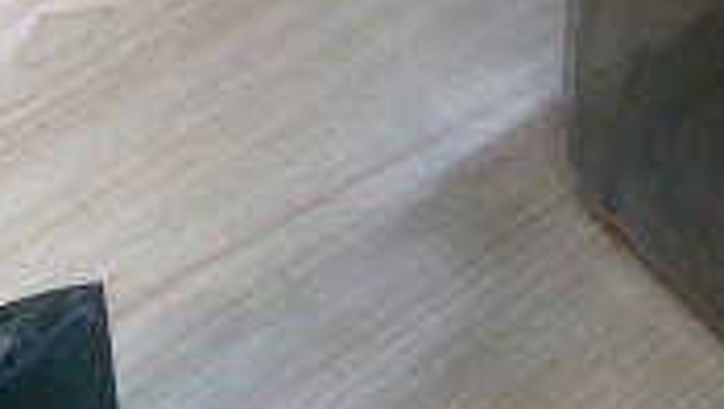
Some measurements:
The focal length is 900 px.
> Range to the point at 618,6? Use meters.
0.115 m.
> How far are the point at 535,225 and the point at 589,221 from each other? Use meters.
0.010 m
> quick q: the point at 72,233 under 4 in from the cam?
No
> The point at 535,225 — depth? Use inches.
Around 6.3 in.
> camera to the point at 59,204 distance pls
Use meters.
Looks like 0.169 m.
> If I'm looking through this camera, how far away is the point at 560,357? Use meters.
It's about 0.145 m away.
